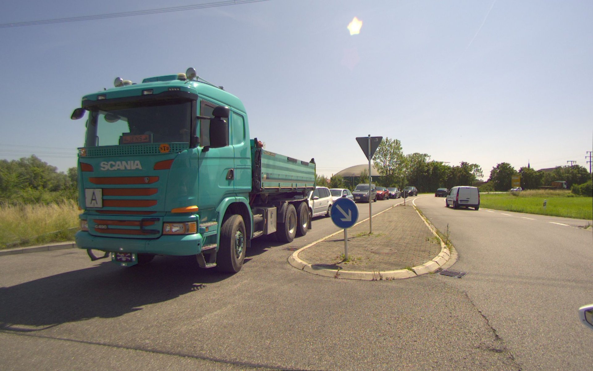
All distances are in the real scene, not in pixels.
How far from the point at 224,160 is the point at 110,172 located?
5.80ft

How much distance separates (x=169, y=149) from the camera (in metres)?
4.52

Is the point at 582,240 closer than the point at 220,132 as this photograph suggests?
No

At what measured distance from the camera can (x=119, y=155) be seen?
4.69m

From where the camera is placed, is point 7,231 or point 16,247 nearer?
point 16,247

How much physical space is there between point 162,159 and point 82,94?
1841 mm

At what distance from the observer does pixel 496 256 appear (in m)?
6.90

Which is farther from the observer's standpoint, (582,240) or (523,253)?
(582,240)

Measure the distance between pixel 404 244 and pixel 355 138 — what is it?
363 cm

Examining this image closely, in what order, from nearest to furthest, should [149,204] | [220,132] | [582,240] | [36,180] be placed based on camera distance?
[149,204], [220,132], [582,240], [36,180]

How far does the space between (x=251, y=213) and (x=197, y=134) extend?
7.05 ft

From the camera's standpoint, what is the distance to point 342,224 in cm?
617

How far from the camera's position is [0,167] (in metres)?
19.1

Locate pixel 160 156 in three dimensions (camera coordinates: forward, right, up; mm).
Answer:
(4511, -2046, 441)

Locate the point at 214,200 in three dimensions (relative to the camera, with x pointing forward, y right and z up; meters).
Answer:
(5.17, -1.43, -0.21)

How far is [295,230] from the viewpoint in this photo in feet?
32.6

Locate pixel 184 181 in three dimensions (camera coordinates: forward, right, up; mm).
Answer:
(4584, -1716, 91)

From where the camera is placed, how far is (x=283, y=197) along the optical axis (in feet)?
30.8

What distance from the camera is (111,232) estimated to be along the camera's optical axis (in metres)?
4.80

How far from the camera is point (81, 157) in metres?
4.97

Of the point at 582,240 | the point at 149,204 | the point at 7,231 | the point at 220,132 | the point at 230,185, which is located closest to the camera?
the point at 149,204

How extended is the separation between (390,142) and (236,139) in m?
54.5

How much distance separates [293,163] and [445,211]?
1406cm
